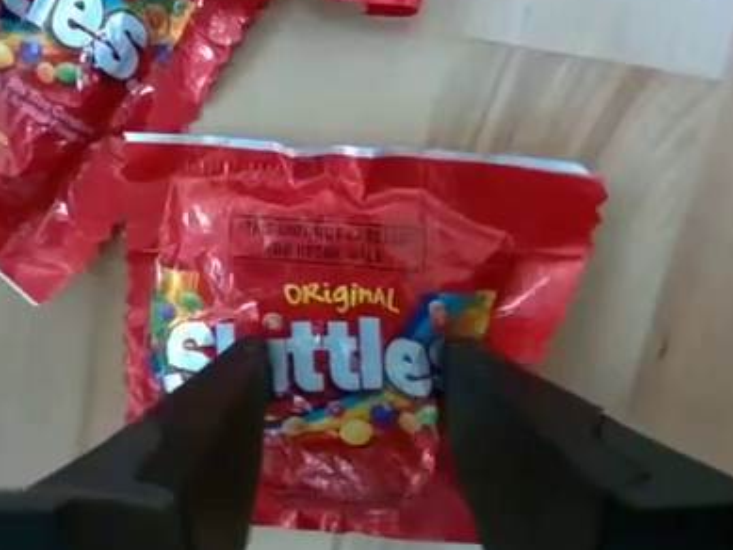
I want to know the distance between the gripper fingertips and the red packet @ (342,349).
roughly 0.018 meters
